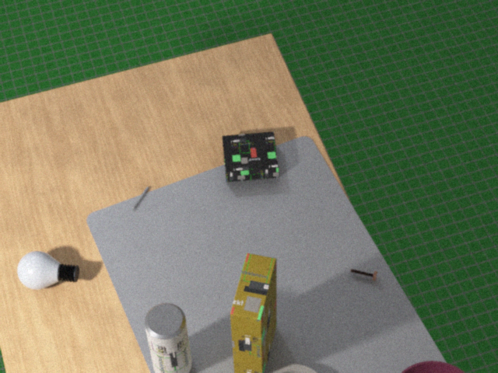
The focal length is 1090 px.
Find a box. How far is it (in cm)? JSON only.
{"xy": [250, 156], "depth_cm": 167.2}
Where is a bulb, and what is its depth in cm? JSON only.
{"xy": [44, 270], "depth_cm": 154.0}
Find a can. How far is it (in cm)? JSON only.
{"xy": [168, 339], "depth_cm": 138.0}
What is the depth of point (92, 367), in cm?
150.3
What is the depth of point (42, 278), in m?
1.540
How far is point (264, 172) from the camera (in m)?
1.667
